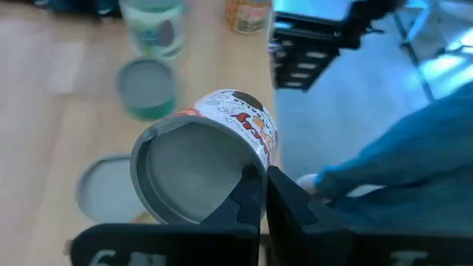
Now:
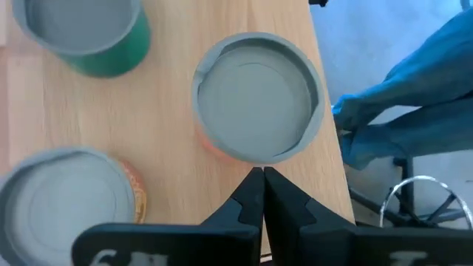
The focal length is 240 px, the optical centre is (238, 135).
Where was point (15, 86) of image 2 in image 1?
[68, 119]
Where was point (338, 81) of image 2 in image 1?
[326, 152]
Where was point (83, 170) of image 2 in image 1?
[127, 170]
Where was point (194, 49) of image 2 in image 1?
hidden
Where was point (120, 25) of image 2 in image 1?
[163, 94]
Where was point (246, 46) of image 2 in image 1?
hidden
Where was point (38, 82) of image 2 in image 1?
[85, 118]
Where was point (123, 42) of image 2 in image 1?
[163, 104]
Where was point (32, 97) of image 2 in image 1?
[78, 128]
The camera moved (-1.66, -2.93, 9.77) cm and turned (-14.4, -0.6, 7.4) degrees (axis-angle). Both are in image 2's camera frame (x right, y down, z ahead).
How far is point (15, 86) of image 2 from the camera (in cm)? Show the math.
In image 1: (68, 119)
Lens distortion: small
Without the rotation = (68, 119) rotated by (14.4, 0.6, -7.4) degrees = (61, 80)
Shift in x = 61 - 15 = 46 px
Pixels from centre = 61 - 238 = -177 px
Depth = (focal length · move right - pixels from centre · move ahead) / shift = (240 · (-1.66) - (-177) · 9.77) / 46 = (-398.4 - (-1729.29)) / 46 = 1330.89 / 46 = 28.9 cm
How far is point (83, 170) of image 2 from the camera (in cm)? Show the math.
In image 1: (127, 170)
Lens distortion: small
Without the rotation = (127, 170) rotated by (14.4, 0.6, -7.4) degrees = (133, 123)
Shift in x = 133 - 83 = 50 px
Pixels from centre = 133 - 238 = -105 px
Depth = (focal length · move right - pixels from centre · move ahead) / shift = (240 · (-1.66) - (-105) · 9.77) / 50 = (-398.4 - (-1025.85)) / 50 = 627.45 / 50 = 12.5 cm
